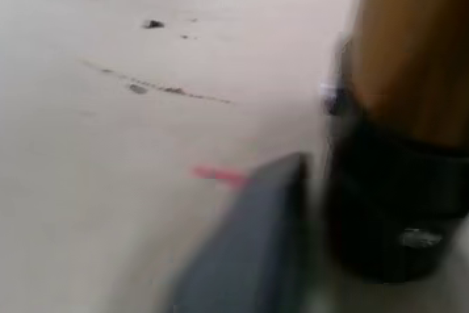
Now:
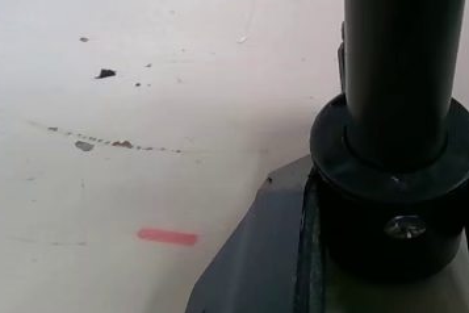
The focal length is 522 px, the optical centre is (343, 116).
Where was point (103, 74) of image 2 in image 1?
[151, 24]
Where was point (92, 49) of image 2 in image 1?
[138, 0]
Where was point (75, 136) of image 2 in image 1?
[129, 79]
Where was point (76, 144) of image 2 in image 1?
[131, 86]
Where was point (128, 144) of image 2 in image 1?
[180, 91]
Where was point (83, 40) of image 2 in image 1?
out of view
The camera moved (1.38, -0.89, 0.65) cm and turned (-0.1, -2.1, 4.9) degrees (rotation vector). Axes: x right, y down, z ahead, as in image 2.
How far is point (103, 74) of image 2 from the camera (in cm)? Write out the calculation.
Same point in image 1: (151, 24)
Lens distortion: small
Corrected for the turn = (151, 24) rotated by (0.1, 2.1, -4.9) degrees = (165, 40)
Disparity in x = 165 - 103 = 62 px
Pixels from centre = 165 - 343 = -178 px
Depth = (focal length * move right - pixels from centre * move ahead) / disparity = (522 * 1.38 - (-178) * 0.65) / 62 = (720.36 - (-115.7)) / 62 = 836.06 / 62 = 13.5 cm
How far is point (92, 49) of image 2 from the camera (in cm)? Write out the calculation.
Same point in image 1: (138, 0)
Lens distortion: small
Corrected for the turn = (138, 0) rotated by (0.1, 2.1, -4.9) degrees = (151, 18)
Disparity in x = 151 - 92 = 59 px
Pixels from centre = 151 - 343 = -192 px
Depth = (focal length * move right - pixels from centre * move ahead) / disparity = (522 * 1.38 - (-192) * 0.65) / 59 = (720.36 - (-124.8)) / 59 = 845.16 / 59 = 14.3 cm
